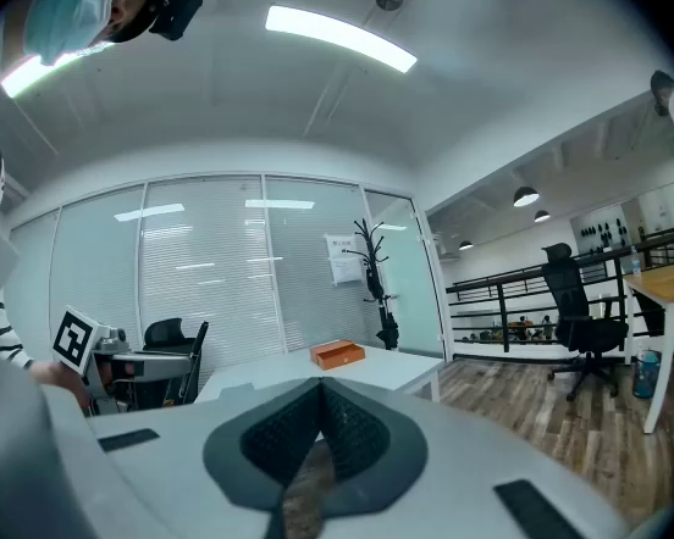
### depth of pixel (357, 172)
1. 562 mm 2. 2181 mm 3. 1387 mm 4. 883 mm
2

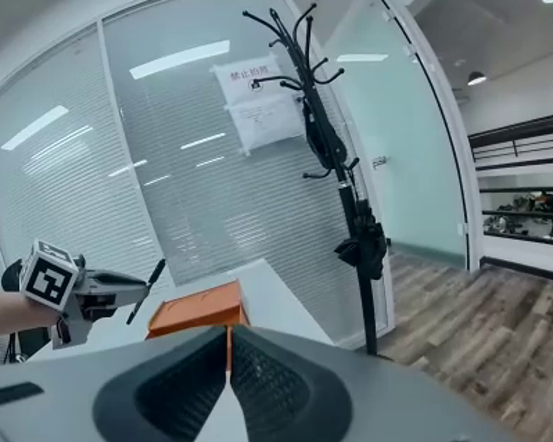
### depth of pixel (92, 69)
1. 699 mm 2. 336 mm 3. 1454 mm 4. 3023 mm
1

